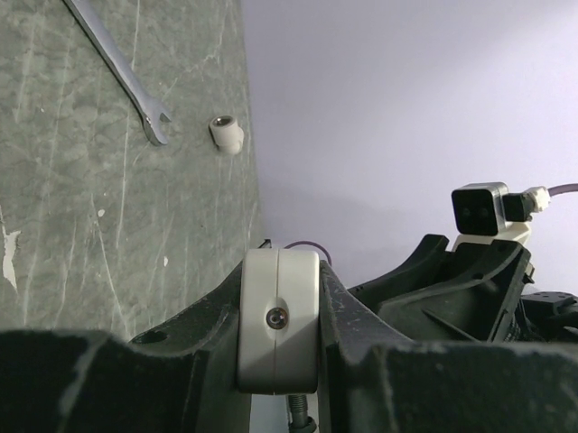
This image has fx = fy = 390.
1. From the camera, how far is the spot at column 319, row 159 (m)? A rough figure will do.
0.80m.
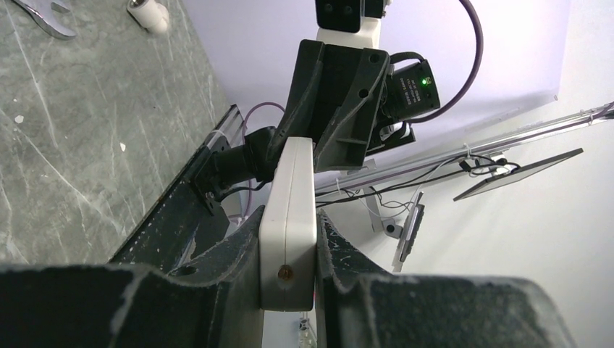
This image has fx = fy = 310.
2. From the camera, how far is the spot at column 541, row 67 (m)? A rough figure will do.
0.79m.
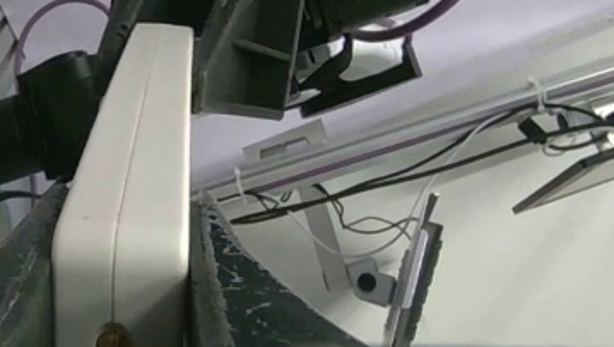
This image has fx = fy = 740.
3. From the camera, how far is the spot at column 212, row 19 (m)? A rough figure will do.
0.23m.
